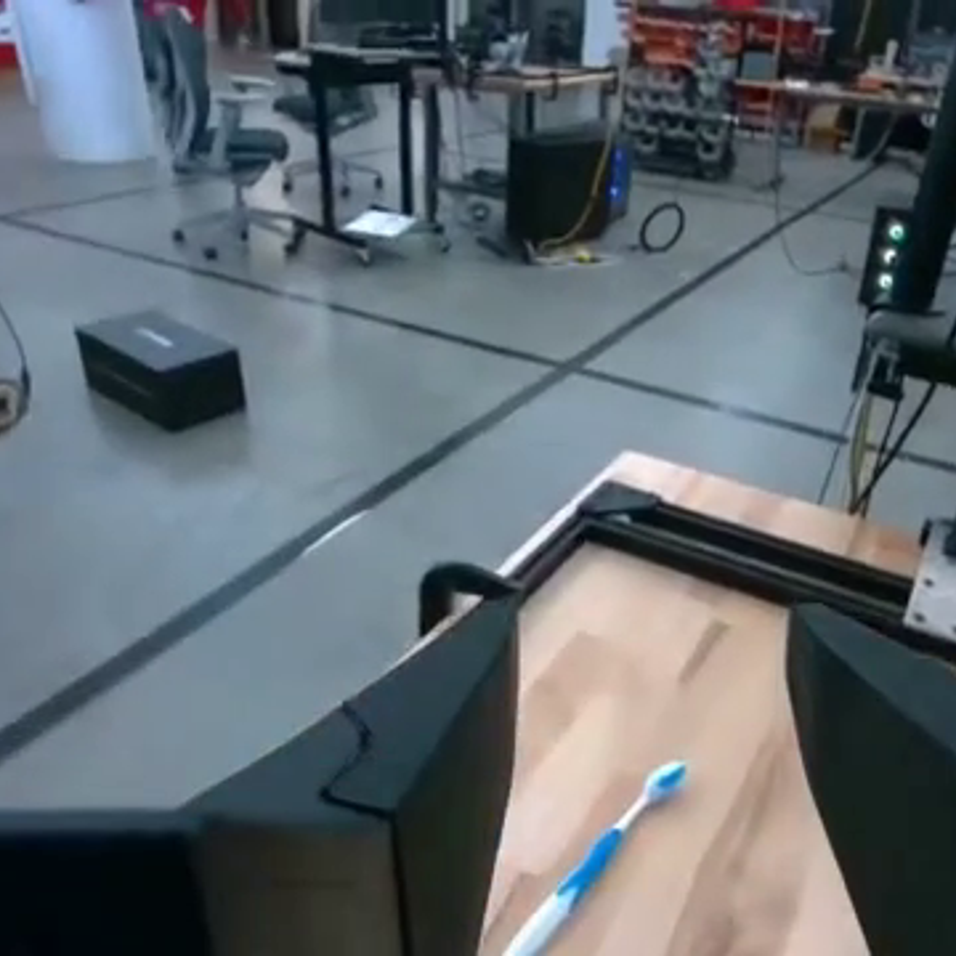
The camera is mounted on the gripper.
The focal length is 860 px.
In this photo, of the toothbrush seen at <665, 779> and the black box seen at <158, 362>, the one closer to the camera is the toothbrush.
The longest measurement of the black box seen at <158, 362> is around 0.62 m.
